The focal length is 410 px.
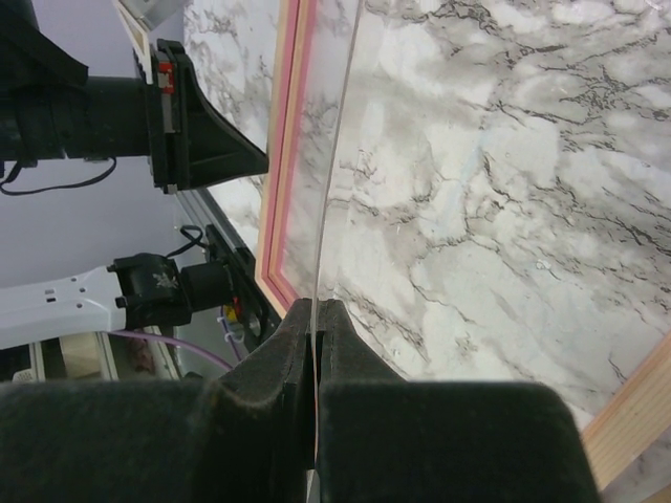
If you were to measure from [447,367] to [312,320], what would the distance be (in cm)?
17.6

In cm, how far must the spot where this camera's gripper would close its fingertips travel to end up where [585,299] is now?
12.4

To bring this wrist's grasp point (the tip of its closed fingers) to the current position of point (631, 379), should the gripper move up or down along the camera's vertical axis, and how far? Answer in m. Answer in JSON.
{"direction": "down", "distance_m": 0.035}

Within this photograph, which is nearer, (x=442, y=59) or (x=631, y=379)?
(x=631, y=379)

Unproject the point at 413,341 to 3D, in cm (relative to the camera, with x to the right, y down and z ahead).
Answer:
(5.3, 6.1, 28.8)

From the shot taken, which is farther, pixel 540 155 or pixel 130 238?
pixel 130 238

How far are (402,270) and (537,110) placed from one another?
13.3 centimetres

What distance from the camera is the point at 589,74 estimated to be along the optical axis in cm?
16.7

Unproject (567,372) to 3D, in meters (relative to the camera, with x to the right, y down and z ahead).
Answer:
(0.112, 0.058, 0.199)

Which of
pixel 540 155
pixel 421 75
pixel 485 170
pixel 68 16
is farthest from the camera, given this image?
pixel 68 16

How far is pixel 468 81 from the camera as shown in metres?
0.215

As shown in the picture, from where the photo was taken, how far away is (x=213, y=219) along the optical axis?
2.035 ft

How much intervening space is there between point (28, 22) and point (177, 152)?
0.110m

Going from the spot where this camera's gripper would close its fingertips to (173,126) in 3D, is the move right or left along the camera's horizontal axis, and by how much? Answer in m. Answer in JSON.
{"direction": "left", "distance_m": 0.114}

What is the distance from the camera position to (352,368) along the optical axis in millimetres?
83

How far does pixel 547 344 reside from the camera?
0.672 feet

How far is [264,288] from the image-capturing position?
1.479 feet

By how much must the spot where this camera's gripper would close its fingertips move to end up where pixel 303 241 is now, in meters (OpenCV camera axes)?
(-0.027, -0.031, 0.244)

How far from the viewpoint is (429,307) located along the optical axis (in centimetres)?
26.9

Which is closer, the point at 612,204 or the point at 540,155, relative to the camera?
the point at 612,204

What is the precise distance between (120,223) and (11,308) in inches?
14.59

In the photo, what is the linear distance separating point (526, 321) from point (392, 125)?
0.144m

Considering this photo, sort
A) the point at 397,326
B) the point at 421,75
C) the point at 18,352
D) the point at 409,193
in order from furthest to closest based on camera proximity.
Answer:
the point at 18,352 → the point at 397,326 → the point at 409,193 → the point at 421,75

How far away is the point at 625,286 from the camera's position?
6.73 inches

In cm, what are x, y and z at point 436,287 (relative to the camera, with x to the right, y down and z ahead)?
(6.2, 2.1, 26.0)

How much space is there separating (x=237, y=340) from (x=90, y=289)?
8.64 inches

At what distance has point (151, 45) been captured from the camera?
10.97 inches
